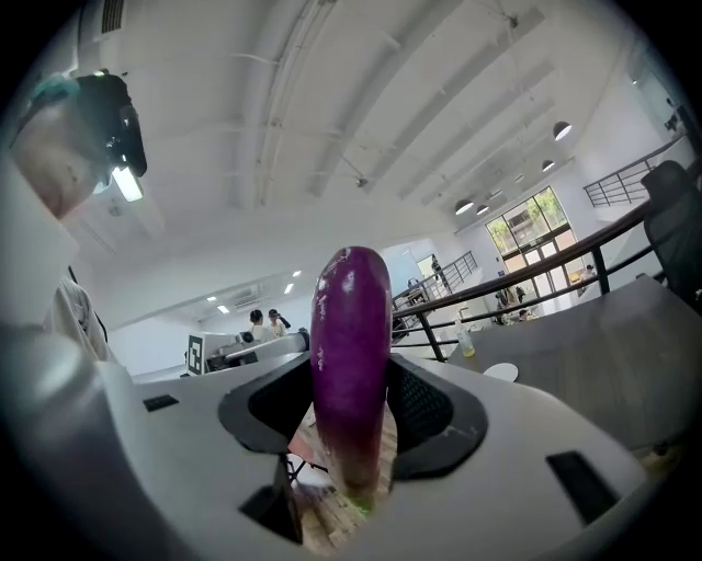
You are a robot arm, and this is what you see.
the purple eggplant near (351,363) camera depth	2.8 in
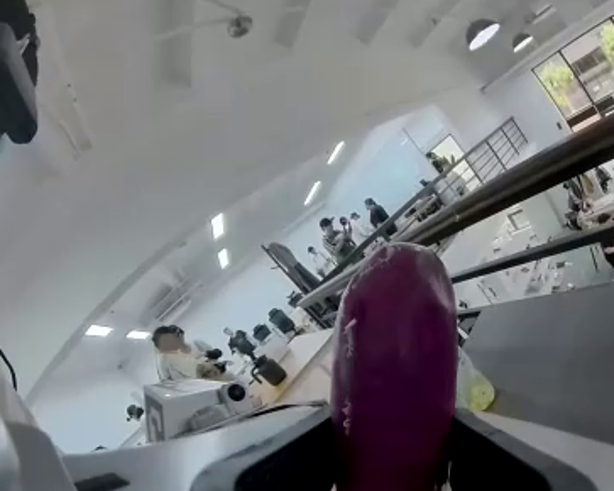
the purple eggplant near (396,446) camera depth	2.4 in
